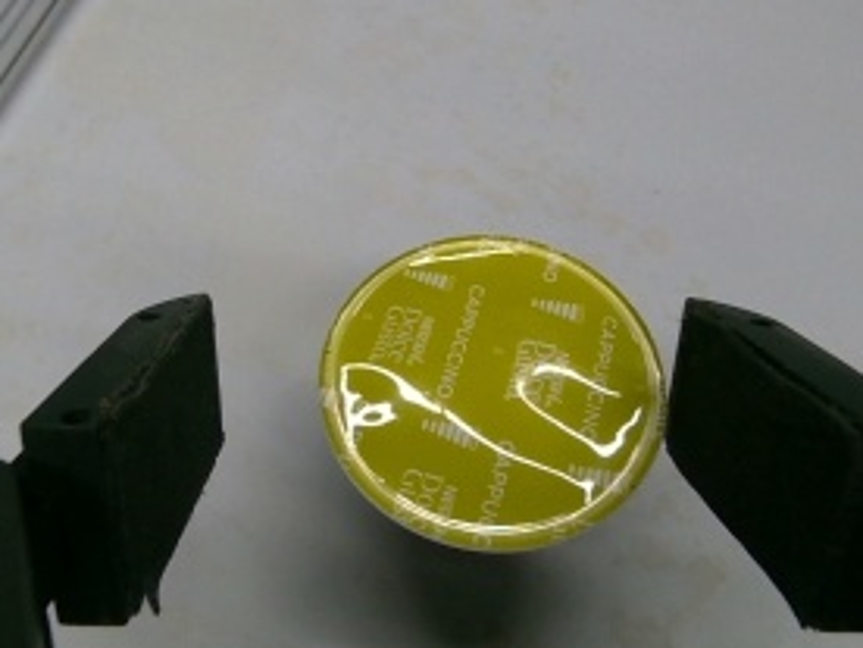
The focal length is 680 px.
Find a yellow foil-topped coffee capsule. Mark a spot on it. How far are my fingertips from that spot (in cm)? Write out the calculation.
Where the fingertips would meet: at (440, 358), depth: about 11.2 cm
Yellow foil-topped coffee capsule: at (492, 392), depth: about 10.1 cm
Ahead = object depth - fingertip depth = 10.1 - 11.2 = -1.1 cm
Right of the fingertips: about 0.7 cm
Down from the fingertips: about 0.4 cm
Distance = sqrt(ahead^2 + right^2 + down^2) = sqrt((-1.1)^2 + 0.7^2 + 0.4^2) = 1.4 cm
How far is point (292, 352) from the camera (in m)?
0.146
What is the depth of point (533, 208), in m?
0.169
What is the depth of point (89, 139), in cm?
17.2
